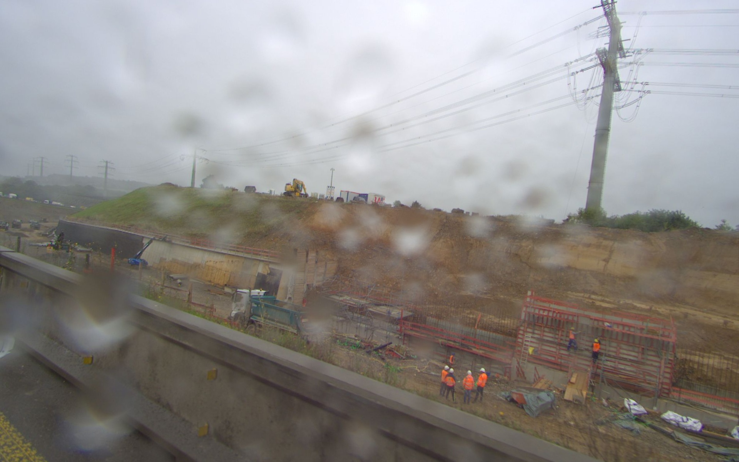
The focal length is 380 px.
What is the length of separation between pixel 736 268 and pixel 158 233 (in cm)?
9356

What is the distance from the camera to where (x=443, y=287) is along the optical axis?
50383mm

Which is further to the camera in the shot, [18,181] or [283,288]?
[283,288]

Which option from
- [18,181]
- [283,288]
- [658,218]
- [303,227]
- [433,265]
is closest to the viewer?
[18,181]

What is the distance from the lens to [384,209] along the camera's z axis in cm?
7041

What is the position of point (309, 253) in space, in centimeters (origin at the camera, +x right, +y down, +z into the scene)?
(-860, 169, 5314)

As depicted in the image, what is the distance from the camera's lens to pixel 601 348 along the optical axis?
2856 centimetres

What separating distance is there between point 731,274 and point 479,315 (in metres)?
30.0

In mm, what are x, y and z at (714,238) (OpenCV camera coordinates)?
(43370, -364, 47986)

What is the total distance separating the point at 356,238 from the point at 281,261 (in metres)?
16.4

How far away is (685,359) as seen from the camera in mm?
31481

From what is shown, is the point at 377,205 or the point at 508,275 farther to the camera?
the point at 377,205

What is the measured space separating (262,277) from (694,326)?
162 feet

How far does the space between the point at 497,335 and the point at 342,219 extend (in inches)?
1424

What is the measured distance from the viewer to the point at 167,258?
69.1 m

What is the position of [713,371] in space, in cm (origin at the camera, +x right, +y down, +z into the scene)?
(2696, 986, 2990)

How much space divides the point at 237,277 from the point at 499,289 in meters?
36.7

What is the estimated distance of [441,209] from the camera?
67.6 m

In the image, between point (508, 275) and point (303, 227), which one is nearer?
point (508, 275)

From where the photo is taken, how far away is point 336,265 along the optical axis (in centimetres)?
5794

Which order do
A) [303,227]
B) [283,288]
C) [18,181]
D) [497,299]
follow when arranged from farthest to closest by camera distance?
[303,227] → [283,288] → [497,299] → [18,181]

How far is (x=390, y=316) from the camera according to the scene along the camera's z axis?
38724 mm

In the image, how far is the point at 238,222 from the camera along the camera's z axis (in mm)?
70754
